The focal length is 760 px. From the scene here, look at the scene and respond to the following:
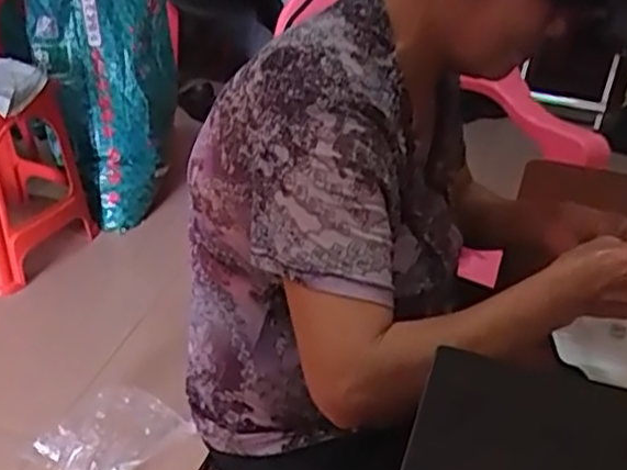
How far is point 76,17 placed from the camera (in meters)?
1.629

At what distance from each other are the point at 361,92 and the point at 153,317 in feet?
4.006

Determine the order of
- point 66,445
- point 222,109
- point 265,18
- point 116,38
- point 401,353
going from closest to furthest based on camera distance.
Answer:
point 401,353 < point 222,109 < point 66,445 < point 116,38 < point 265,18

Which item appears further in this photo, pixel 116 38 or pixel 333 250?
pixel 116 38

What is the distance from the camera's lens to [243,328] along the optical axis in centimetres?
75.9

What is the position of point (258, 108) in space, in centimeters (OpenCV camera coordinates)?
(-4.9, -11.2, 67.1)

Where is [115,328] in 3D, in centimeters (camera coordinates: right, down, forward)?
(-45.8, 21.8, 174.0)

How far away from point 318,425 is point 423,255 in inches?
7.83

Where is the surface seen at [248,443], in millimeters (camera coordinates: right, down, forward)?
(-67, 216, 787)

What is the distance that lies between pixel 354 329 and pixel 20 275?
1.151 metres

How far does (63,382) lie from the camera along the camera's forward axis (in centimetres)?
170.0

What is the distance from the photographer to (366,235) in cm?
62.5

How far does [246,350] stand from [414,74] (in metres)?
0.327

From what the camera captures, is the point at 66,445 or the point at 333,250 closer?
the point at 333,250

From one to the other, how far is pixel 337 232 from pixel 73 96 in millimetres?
1270

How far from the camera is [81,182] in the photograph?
5.687 feet

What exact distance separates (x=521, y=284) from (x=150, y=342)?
47.82 inches

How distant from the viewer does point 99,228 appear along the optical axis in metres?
1.780

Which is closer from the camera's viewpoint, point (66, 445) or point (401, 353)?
point (401, 353)

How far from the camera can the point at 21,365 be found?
170.8cm

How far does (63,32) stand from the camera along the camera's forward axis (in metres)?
1.636

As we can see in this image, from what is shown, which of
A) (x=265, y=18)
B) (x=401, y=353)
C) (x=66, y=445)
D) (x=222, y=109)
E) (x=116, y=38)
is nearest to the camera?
(x=401, y=353)

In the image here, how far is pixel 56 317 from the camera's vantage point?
1760 mm
